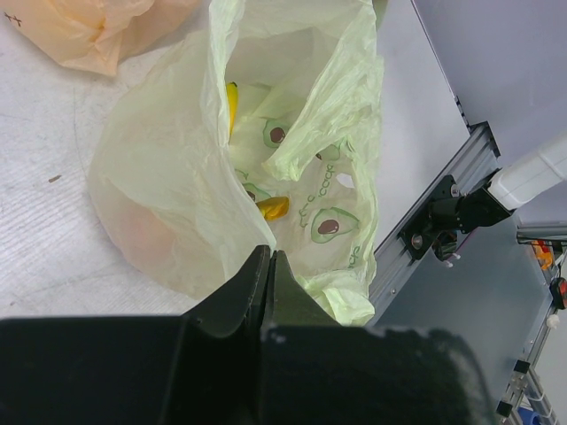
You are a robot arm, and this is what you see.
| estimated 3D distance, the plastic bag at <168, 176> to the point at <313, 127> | 106 mm |
